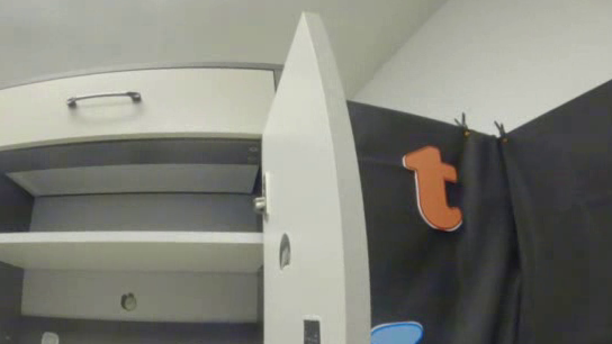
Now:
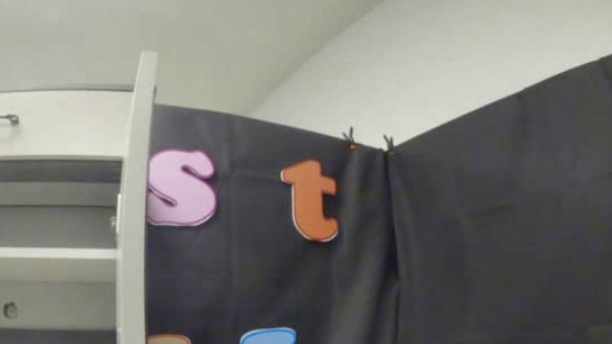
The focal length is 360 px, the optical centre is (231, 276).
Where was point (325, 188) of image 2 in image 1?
[447, 175]
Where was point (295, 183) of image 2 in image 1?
[417, 170]
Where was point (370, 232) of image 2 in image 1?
[493, 222]
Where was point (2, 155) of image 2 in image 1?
[125, 134]
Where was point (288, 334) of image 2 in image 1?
[415, 328]
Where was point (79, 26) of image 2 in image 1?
[164, 20]
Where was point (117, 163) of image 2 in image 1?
[255, 141]
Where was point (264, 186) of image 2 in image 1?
[387, 172]
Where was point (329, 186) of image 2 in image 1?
[450, 173]
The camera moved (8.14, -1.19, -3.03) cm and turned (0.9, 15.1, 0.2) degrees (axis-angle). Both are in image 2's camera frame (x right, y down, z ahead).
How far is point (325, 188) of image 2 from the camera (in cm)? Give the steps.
Same point in image 1: (447, 175)
Lens distortion: too large to triangulate
Estimated depth ≈ 104.7 cm
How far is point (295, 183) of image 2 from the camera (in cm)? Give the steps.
Same point in image 1: (417, 170)
Lens distortion: too large to triangulate
Estimated depth ≈ 101.6 cm
